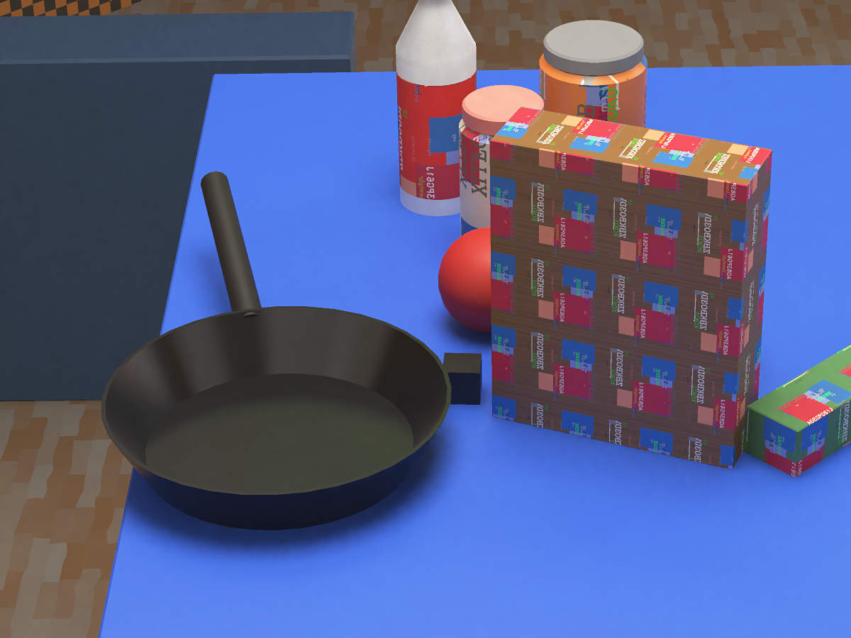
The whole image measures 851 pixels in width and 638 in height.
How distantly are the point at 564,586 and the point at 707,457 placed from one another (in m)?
0.17

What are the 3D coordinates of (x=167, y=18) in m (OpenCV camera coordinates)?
(-0.337, -0.391, 3.167)

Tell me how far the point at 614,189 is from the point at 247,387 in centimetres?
33.0

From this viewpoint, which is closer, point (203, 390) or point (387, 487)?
point (387, 487)

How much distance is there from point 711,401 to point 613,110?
14.67 inches

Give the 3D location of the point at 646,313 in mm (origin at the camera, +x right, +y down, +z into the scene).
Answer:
(147, -4, 1622)

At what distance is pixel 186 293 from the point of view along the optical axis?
187.8cm

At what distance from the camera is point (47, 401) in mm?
3327

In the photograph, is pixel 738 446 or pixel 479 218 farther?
pixel 479 218

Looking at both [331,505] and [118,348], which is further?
[118,348]

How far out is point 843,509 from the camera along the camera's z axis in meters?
1.61

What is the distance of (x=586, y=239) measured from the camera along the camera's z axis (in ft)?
5.29

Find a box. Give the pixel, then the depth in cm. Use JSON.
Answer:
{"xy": [627, 283], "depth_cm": 161.7}

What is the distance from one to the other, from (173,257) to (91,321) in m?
0.15

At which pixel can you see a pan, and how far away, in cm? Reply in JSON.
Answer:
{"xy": [274, 403], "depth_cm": 173.2}

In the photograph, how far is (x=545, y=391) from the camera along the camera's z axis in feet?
5.54

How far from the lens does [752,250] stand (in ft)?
5.21

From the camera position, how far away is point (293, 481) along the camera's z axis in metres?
1.65

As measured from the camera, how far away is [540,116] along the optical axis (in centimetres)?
163.5
